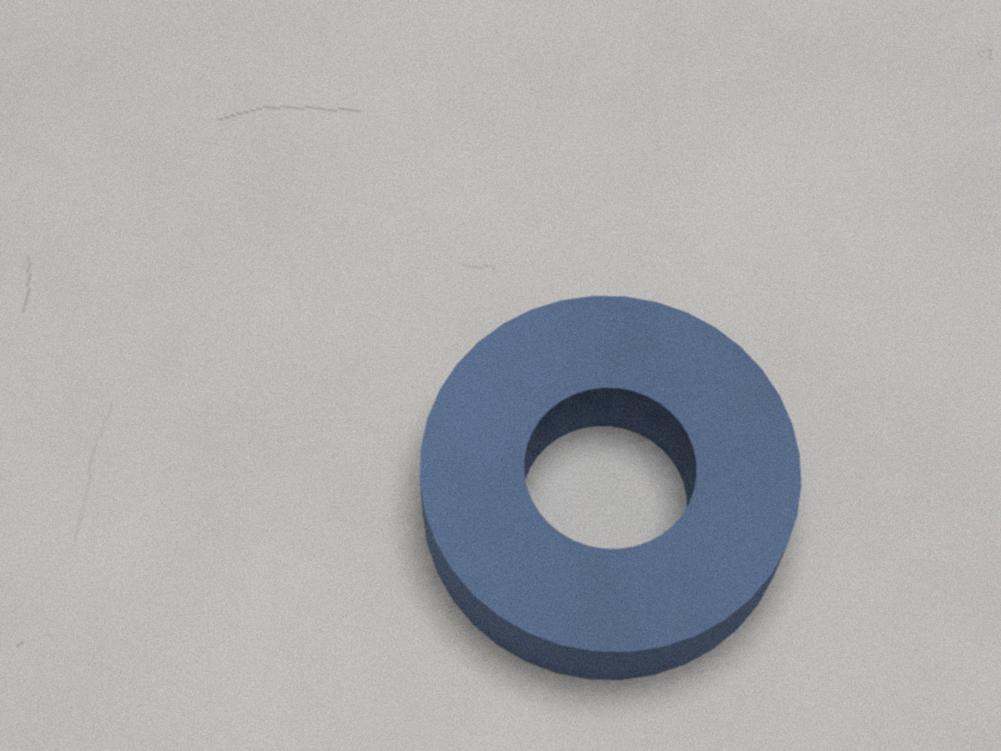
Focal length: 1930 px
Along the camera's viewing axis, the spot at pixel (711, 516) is 35 centimetres out.
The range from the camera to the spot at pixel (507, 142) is 41 centimetres.
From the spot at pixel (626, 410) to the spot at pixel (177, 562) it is 9 centimetres.
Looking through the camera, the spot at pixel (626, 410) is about 37 centimetres away.
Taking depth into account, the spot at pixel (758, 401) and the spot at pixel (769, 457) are 1 centimetre apart.
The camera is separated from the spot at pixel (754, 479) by 36 centimetres.
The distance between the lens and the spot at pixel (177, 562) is 37 centimetres.
